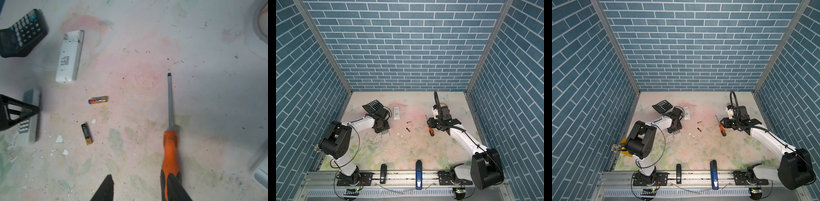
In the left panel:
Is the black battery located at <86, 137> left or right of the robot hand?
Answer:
Left
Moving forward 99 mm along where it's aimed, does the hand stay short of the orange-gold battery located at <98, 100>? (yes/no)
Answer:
Yes
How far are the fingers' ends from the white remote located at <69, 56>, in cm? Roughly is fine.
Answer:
31 cm
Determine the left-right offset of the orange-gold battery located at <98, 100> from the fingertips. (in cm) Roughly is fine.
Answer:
Left: 8 cm
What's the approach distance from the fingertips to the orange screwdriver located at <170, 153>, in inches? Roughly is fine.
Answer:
3 in
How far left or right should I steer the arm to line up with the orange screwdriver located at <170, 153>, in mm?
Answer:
Right: 50 mm
